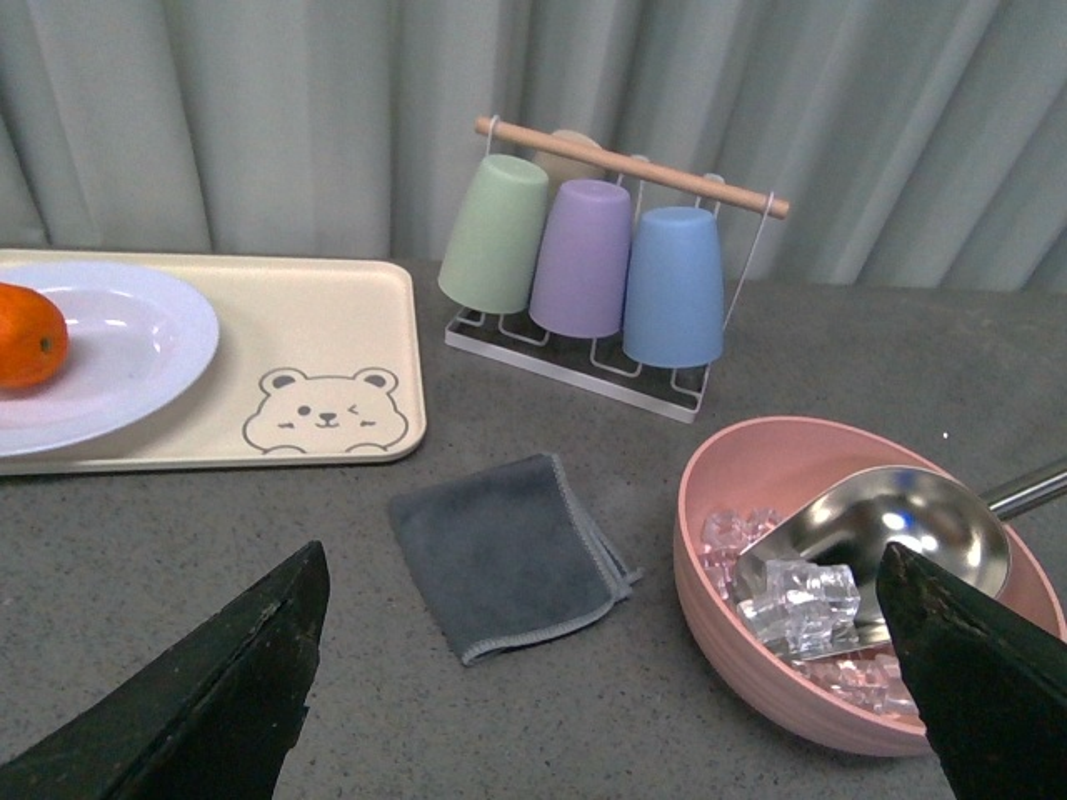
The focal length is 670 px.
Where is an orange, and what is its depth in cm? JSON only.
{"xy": [27, 335], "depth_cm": 44.2}
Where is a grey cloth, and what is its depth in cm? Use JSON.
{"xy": [510, 549], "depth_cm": 41.9}
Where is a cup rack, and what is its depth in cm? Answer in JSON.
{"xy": [652, 172], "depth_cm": 51.9}
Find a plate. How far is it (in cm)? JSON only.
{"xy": [125, 360], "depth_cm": 51.2}
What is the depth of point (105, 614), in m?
0.357
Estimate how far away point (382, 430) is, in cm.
49.2
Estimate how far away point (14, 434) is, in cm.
43.2
